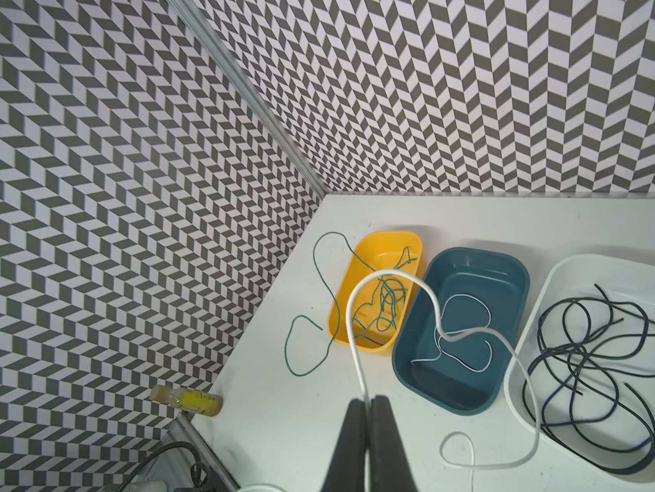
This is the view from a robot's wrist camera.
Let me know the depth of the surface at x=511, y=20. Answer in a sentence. The surface at x=511, y=20 sits about 349 millimeters away.
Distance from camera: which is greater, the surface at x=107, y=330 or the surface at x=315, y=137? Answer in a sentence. That would be the surface at x=315, y=137.
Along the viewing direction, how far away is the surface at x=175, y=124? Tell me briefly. Somewhere near 689 millimeters.
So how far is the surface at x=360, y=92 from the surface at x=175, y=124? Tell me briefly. Just about 434 millimeters.
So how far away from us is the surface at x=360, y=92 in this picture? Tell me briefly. Roughly 576 millimeters.
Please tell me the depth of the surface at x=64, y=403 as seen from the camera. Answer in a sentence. The camera is 605 millimeters from the surface at x=64, y=403.
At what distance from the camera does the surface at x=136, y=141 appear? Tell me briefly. Somewhere near 640 millimeters.
